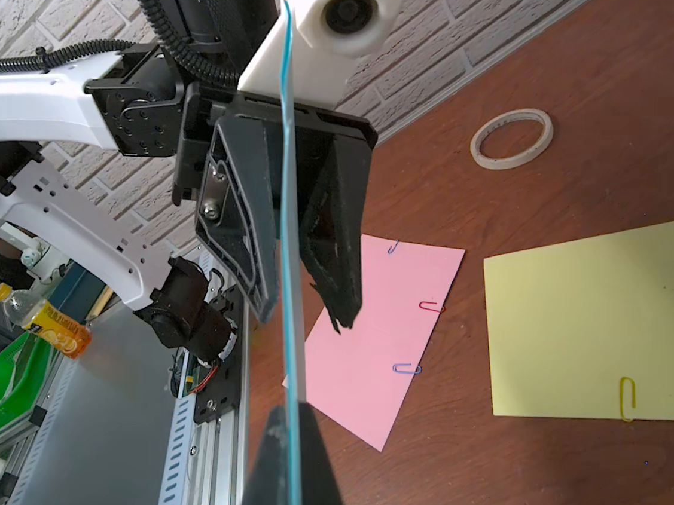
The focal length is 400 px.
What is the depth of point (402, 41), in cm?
68.9
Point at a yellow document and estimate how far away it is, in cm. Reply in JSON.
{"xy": [659, 321], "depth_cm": 29.6}
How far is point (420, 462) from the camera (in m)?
0.333
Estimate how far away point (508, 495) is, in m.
0.285
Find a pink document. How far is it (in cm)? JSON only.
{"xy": [380, 339], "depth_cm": 43.4}
